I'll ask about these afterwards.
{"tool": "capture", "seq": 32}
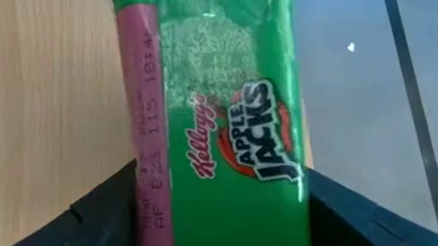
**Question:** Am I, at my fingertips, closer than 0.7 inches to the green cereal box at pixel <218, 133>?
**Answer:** No.

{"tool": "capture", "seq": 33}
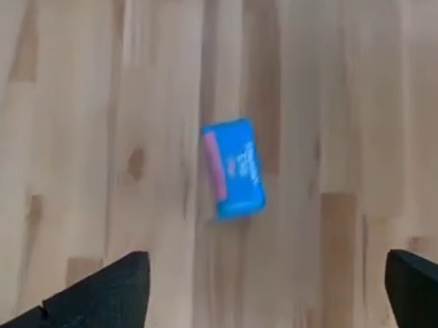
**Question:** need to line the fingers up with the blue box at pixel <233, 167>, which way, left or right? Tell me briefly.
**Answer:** Looks like left.

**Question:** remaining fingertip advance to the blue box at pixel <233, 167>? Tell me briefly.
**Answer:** Something like 8.4 inches.

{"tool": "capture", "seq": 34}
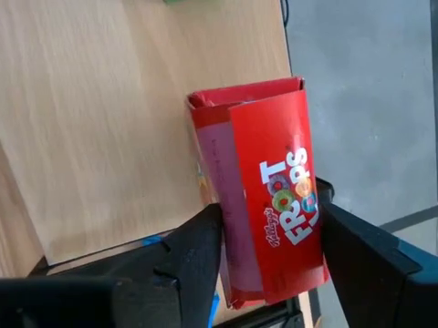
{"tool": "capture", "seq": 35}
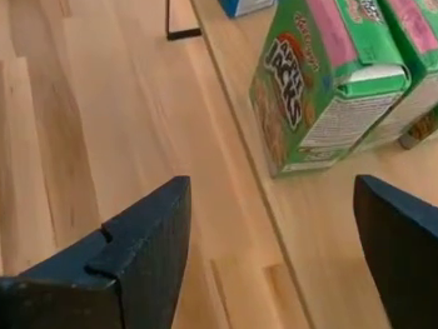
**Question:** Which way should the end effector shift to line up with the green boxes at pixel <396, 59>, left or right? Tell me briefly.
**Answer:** Right.

